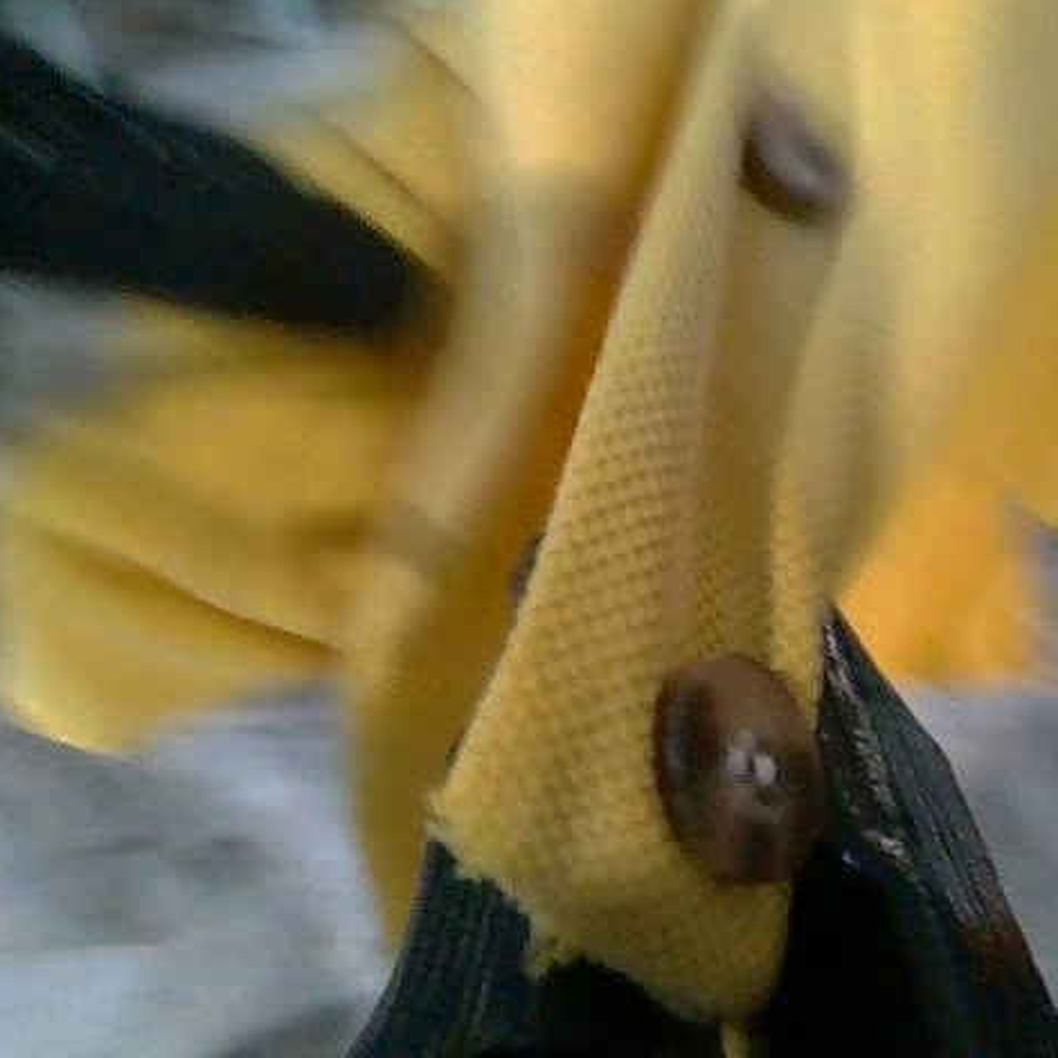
**How broad is the brown button at x=737, y=755, in mm?**
I'd put it at 11 mm.

**How far is the brown button at x=737, y=755 from where the picture was taken, in mm?**
Around 61 mm.

